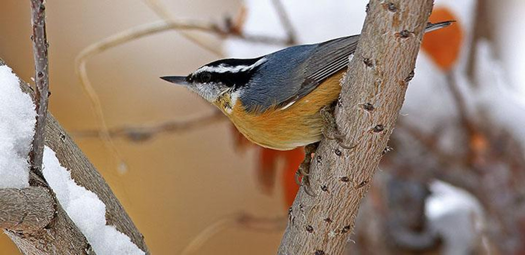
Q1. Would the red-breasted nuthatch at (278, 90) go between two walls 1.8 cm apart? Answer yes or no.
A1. no

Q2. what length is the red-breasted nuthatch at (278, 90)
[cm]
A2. ~11.0 cm

